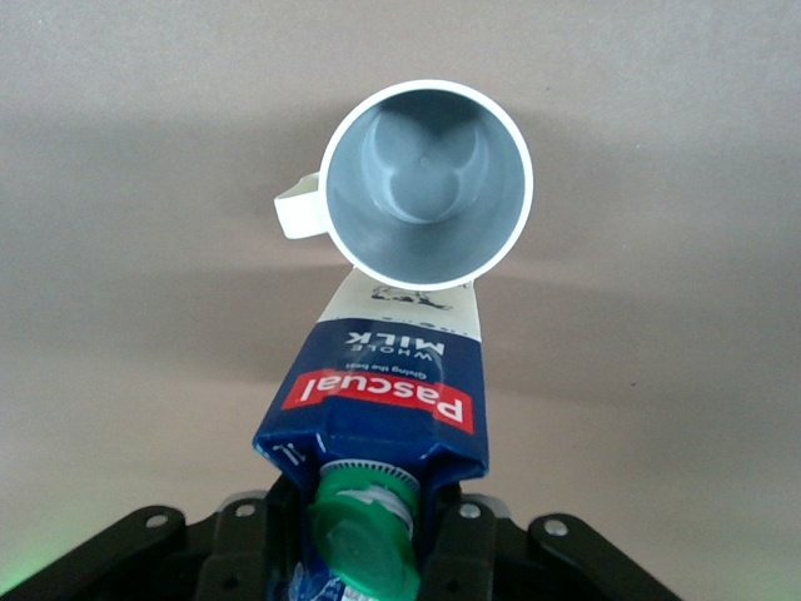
<question>Toward the cup: does the milk go closer to the camera or farther from the camera?</question>
<answer>Farther</answer>
<question>Is the cup too wide to fit between the fingers when they open to 20cm? Yes or no?</question>
<answer>No</answer>
<question>The cup is the goal: which vertical direction on screen gets the milk there?</question>
<answer>Up</answer>
